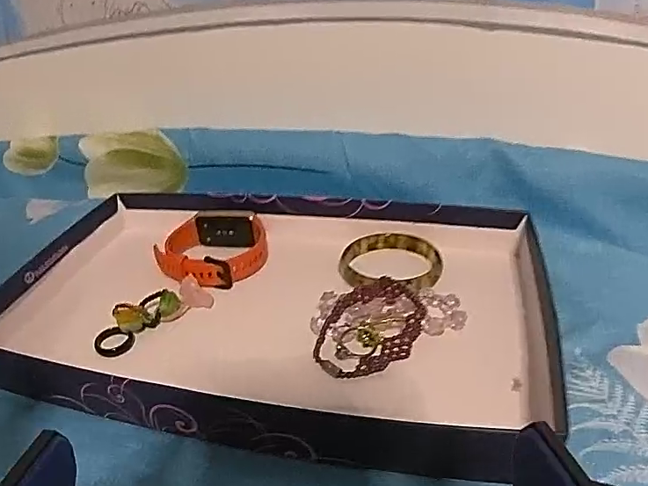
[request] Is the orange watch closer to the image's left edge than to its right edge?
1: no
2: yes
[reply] 2
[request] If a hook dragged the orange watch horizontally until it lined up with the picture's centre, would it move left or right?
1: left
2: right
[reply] 2
